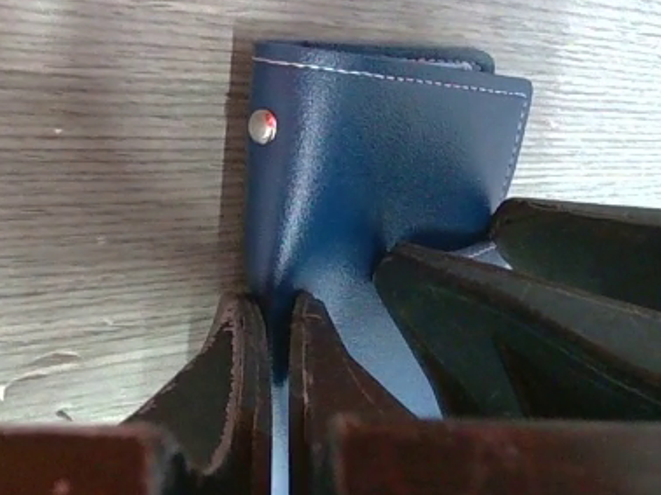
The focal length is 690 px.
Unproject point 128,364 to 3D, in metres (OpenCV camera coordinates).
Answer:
(-0.044, 0.025, 0.147)

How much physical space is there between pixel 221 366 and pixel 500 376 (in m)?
0.056

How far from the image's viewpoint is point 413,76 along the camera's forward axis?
0.471ft

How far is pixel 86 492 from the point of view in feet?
0.104

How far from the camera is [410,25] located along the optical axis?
161mm

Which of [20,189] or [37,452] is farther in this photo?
[20,189]

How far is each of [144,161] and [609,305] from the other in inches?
3.48

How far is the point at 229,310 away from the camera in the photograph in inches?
5.19

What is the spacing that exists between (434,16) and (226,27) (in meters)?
0.055

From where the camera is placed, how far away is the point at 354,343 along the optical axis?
0.159 m

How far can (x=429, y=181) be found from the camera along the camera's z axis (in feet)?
0.513

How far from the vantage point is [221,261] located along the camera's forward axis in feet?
0.498

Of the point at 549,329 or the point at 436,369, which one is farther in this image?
the point at 436,369

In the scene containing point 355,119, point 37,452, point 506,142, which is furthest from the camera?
point 506,142

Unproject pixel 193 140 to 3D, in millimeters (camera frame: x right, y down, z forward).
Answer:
(-28, -22, 139)

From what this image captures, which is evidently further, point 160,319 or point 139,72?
point 160,319

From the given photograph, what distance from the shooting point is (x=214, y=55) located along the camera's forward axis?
0.443 ft

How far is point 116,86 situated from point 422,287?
0.071 metres

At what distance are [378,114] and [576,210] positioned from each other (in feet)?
0.168

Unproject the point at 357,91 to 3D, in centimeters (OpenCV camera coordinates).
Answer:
(0.5, -3.1, 13.6)

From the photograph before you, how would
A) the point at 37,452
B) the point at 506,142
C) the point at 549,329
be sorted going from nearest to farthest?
the point at 37,452
the point at 549,329
the point at 506,142

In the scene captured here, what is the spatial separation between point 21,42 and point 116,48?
17 mm

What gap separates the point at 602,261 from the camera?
15.4cm
